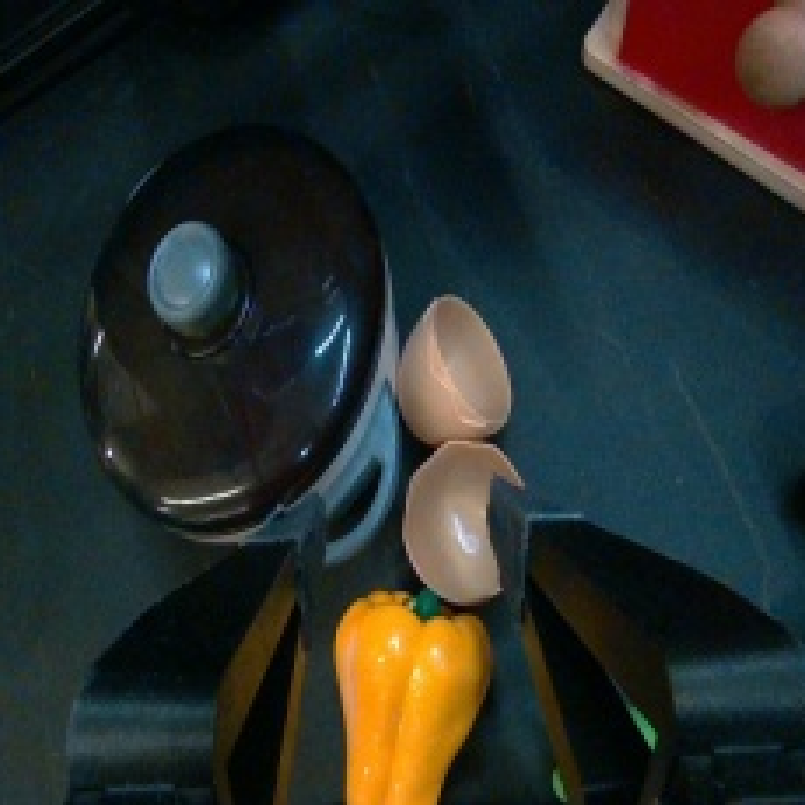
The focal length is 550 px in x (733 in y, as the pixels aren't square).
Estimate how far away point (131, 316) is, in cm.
18.0
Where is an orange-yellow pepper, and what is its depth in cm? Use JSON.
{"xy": [414, 687], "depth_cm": 16.9}
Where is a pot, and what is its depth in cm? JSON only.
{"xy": [239, 351], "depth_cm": 17.3}
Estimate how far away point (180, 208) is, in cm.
19.0
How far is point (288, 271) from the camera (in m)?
0.177
